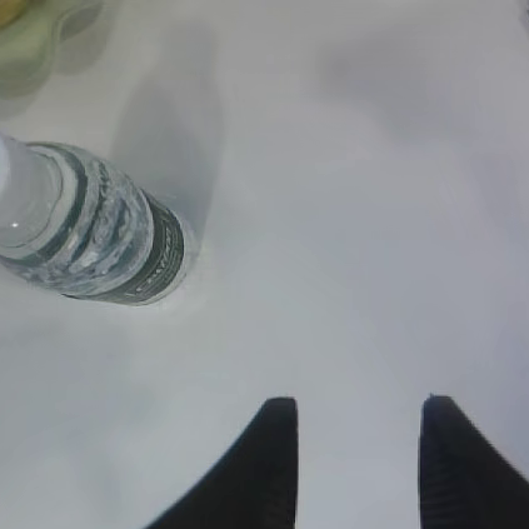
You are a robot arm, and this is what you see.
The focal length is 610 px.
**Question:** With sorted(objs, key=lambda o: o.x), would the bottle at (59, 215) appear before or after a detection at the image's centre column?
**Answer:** Before.

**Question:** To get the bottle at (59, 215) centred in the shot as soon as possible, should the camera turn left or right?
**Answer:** Left.

